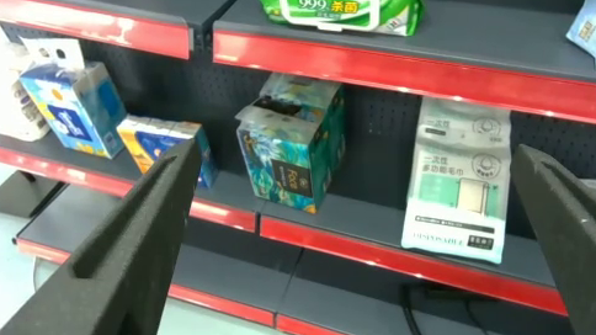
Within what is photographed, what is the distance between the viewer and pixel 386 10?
1.431ft

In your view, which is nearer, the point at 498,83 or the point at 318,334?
the point at 498,83

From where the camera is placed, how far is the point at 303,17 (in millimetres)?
470

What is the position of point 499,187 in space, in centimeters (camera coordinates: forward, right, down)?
(67.9, 35.0, 3.5)

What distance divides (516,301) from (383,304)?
1.252ft

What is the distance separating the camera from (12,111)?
2.948 feet

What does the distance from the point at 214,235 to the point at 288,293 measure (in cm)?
26.8

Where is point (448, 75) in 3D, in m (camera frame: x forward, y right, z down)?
(0.430, 0.164, -0.099)

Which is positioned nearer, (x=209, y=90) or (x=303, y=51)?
(x=303, y=51)

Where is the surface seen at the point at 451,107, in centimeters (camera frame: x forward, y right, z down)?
(75.8, 29.4, -11.4)

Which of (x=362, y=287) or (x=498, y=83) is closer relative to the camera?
(x=498, y=83)

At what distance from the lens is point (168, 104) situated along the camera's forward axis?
922 millimetres

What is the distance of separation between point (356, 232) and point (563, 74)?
1.399ft

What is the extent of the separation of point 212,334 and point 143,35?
0.83m

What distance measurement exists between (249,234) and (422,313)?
49.9cm

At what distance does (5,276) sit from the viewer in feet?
4.15

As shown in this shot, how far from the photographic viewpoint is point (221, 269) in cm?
106.6

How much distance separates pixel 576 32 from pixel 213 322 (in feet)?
3.41

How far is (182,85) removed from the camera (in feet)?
2.92

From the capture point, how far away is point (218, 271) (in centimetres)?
106.1

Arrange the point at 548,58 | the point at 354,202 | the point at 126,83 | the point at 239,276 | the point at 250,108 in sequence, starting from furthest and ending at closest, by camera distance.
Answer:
1. the point at 239,276
2. the point at 126,83
3. the point at 354,202
4. the point at 250,108
5. the point at 548,58

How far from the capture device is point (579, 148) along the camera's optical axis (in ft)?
2.41

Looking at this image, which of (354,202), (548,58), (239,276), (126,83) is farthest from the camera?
(239,276)
